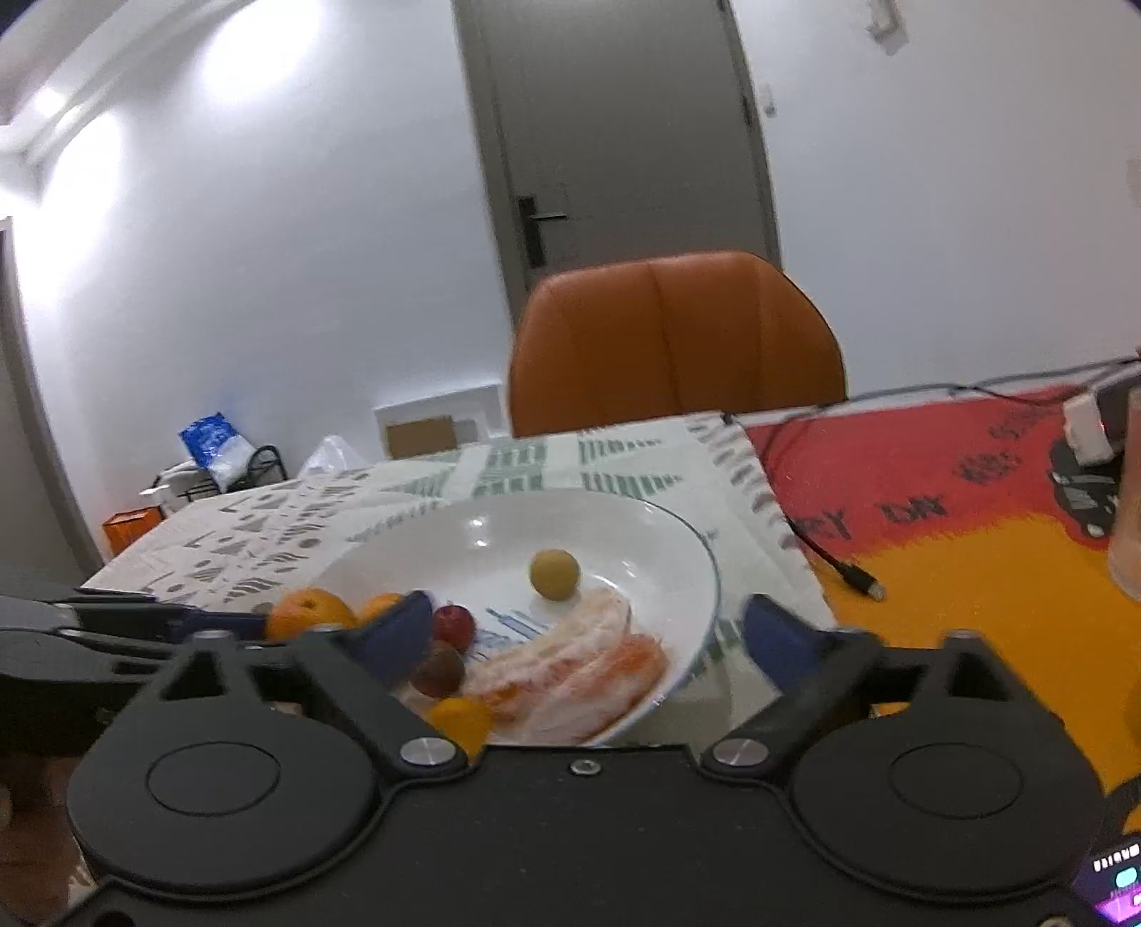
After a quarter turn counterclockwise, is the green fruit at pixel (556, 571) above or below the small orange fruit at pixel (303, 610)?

above

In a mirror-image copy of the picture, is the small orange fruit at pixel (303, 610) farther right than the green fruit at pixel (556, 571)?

yes

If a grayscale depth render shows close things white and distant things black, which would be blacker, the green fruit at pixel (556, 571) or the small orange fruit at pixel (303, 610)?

the green fruit

